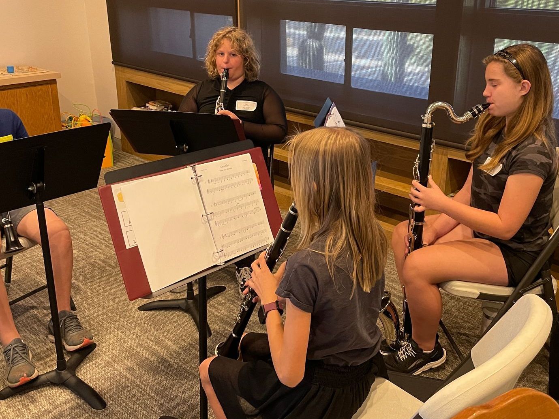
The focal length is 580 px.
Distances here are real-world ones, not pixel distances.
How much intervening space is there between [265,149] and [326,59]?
2.51 ft

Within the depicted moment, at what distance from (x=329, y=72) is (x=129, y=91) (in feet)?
6.58

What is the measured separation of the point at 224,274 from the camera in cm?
292

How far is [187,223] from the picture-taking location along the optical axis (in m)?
1.59

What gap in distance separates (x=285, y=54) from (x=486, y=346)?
96.3 inches

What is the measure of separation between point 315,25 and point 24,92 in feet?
7.26

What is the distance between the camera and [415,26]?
2701 millimetres

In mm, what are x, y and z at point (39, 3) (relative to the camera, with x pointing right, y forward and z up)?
(-1824, 4393, 1570)

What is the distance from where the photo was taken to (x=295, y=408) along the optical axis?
1.32 m

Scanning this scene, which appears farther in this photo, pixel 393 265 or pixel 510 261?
pixel 393 265

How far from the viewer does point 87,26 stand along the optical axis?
4.72m

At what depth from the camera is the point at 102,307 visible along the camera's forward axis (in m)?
2.59

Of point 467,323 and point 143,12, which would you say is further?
point 143,12

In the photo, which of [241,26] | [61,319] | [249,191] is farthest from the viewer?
[241,26]

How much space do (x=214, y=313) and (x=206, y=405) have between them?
0.83 meters

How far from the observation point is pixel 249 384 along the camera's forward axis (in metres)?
1.38

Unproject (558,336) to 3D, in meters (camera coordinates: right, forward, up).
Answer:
(0.90, 1.88, -0.41)

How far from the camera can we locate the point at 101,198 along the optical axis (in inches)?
56.7

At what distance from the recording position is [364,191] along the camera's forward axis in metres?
1.29

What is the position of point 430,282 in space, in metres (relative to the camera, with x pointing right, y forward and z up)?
(0.51, 1.97, -0.25)

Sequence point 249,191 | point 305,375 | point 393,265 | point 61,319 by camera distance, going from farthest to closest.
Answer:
point 393,265, point 61,319, point 249,191, point 305,375

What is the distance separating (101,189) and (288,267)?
538 mm
